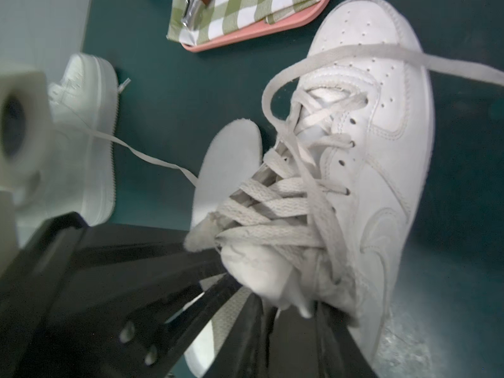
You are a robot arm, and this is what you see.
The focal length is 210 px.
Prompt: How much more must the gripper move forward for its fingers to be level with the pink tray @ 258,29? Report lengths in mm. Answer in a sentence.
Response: Along where the gripper points, the separation between its tips and the pink tray @ 258,29 is 216 millimeters.

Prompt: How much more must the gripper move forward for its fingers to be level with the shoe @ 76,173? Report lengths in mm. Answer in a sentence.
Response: Along where the gripper points, the separation between its tips and the shoe @ 76,173 is 261 millimeters.

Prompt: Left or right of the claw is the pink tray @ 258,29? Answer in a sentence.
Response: With the gripper as reference, the pink tray @ 258,29 sits to the left.

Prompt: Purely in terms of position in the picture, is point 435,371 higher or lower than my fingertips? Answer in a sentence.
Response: Point 435,371 is lower in the picture.

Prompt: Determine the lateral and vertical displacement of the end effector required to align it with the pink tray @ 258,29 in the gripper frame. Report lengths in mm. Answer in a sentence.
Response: To center the pink tray @ 258,29 on the tool axis, the gripper moves 27 millimeters to the left and 125 millimeters up.

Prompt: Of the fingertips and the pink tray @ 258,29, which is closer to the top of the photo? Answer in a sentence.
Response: The pink tray @ 258,29 is nearer the top of the photo than the fingertips.

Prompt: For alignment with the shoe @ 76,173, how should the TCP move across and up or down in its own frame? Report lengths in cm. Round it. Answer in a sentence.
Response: The alignment correction needed for the shoe @ 76,173 in the tool frame is 35 centimeters to the left and 6 centimeters down.

